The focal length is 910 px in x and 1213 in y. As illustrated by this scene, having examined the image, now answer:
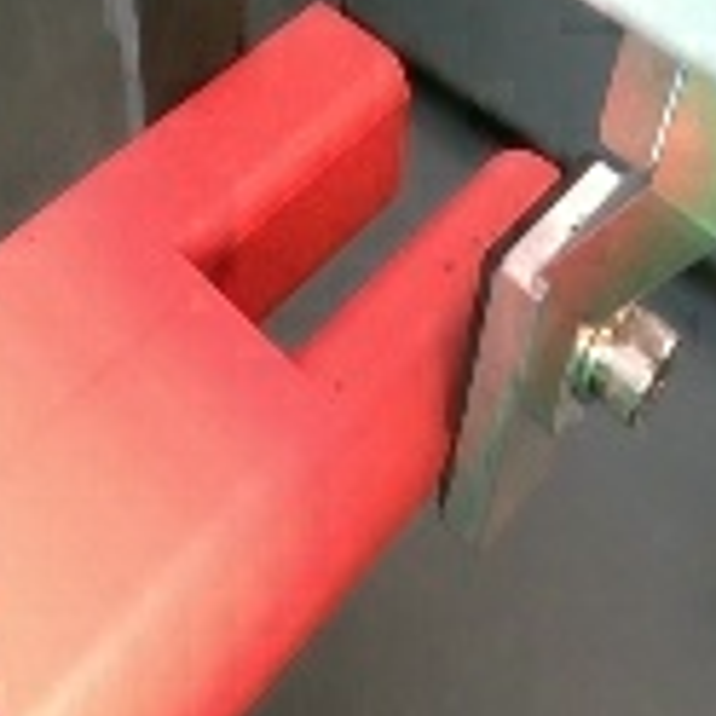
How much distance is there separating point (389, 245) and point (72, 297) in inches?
6.16

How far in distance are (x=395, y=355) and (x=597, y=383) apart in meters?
0.030

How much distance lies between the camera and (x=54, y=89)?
0.849 feet

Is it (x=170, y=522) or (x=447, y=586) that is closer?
(x=170, y=522)

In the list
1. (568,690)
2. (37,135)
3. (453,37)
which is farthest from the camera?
(453,37)

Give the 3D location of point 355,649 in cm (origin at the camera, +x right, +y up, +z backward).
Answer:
(-0.1, -5.2, -21.2)

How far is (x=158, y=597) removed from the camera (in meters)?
0.112

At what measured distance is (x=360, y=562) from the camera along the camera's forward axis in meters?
0.136

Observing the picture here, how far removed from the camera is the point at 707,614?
224 millimetres

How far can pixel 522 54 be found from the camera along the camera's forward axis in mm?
299

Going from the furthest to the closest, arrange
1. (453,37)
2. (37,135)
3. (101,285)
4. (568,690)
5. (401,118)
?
1. (453,37)
2. (37,135)
3. (568,690)
4. (401,118)
5. (101,285)

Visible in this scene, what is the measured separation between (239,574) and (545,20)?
0.216m

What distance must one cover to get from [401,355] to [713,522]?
134 mm

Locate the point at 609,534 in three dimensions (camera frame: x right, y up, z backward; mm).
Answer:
(63, -34, -234)

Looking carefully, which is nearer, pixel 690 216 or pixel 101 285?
pixel 690 216

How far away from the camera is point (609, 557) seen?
23.0cm

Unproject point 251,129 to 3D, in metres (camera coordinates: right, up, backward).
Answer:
(-0.019, 0.030, -0.161)

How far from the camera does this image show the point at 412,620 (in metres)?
0.217

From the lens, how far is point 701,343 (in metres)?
0.269

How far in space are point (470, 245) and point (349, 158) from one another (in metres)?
0.030

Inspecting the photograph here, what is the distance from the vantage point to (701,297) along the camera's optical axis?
10.98 inches

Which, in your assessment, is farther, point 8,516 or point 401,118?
point 401,118

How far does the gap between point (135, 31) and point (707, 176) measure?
9.3 centimetres
